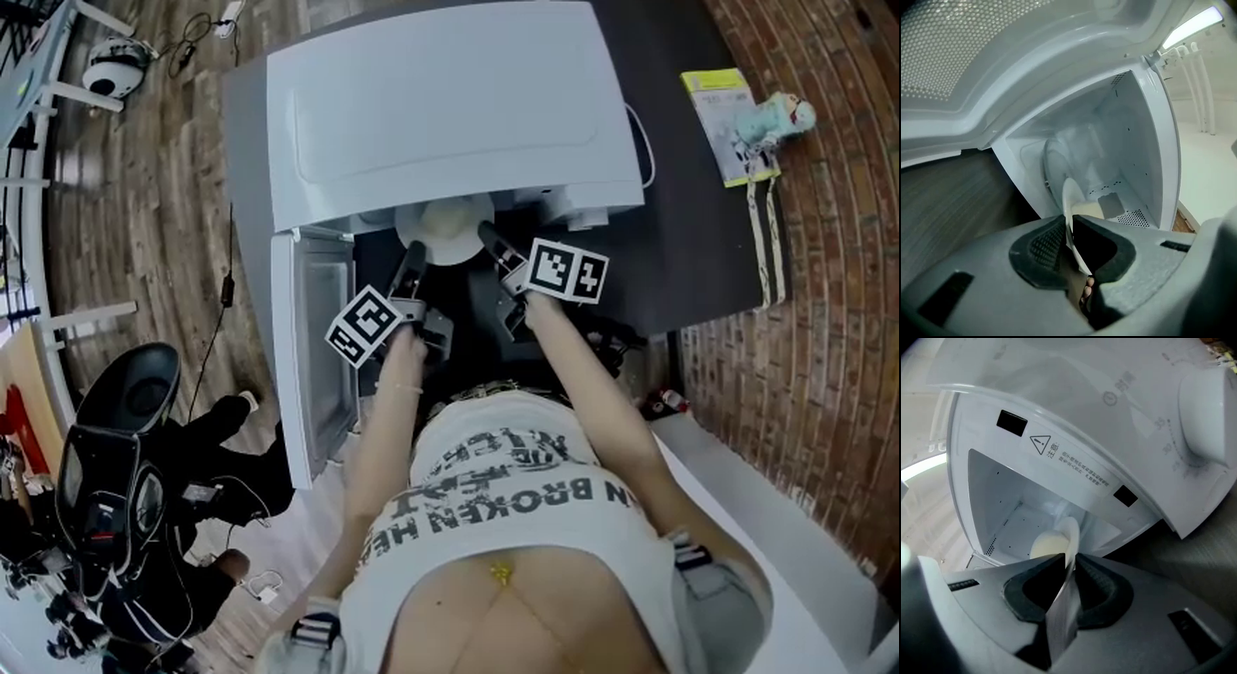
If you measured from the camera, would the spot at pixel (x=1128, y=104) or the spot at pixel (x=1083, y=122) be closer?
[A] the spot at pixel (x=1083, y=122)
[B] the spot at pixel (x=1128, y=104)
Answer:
B
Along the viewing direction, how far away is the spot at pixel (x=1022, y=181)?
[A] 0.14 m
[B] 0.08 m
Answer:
A
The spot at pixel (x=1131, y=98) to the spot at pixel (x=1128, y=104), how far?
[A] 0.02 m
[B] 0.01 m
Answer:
A
